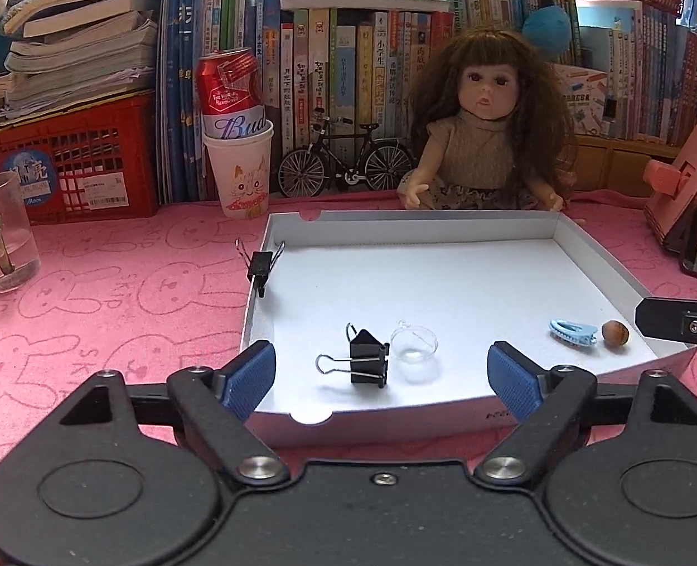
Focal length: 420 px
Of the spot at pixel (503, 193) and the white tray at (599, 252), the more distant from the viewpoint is the spot at pixel (503, 193).
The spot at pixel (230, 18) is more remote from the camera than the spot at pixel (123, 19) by 6.1 cm.
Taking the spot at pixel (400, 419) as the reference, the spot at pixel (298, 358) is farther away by 6.8 cm.
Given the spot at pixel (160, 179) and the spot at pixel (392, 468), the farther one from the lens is the spot at pixel (160, 179).
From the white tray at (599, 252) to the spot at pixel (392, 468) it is 35.6 cm.
